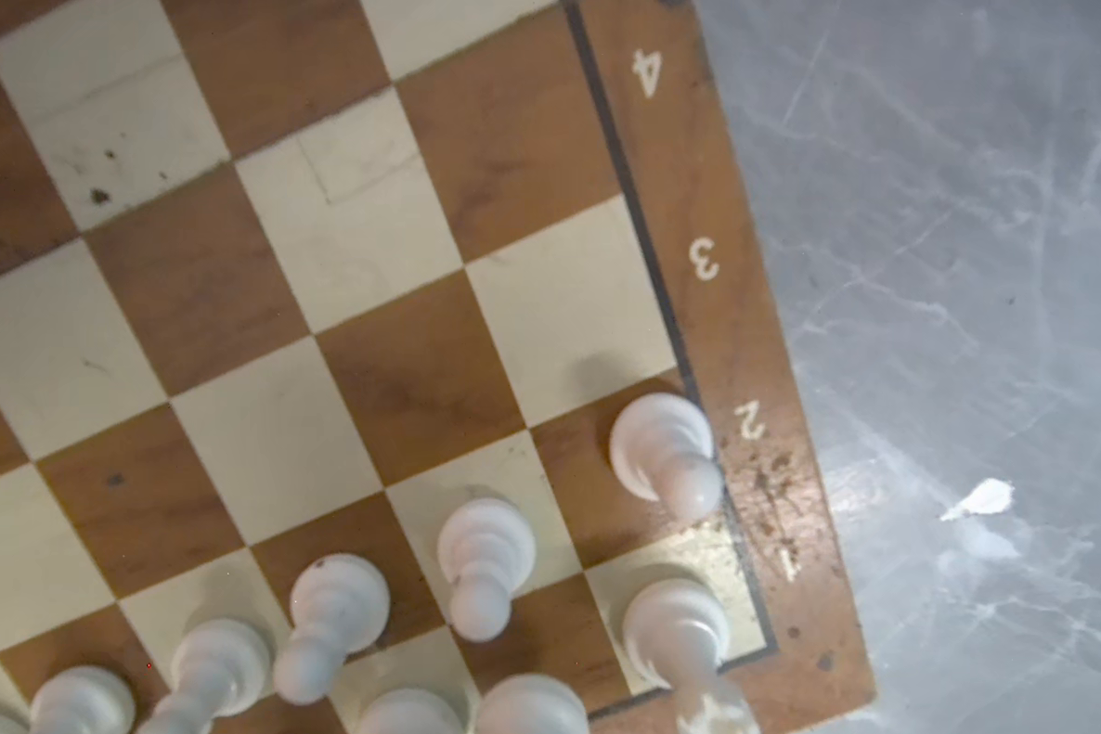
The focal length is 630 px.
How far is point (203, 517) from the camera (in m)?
0.104
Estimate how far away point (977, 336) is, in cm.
11.4
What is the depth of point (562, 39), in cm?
8.7
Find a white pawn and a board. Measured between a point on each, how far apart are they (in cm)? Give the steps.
White pawn: at (341, 599), depth ≈ 9.8 cm
Board: at (216, 236), depth ≈ 9.3 cm
Gap across the image ≈ 5.5 cm
Depth gap = 9.8 − 9.3 = 0.5 cm
Total distance = √(gap across the image² + depth gap²) = √(5.5² + 0.5²) = 5.5 cm
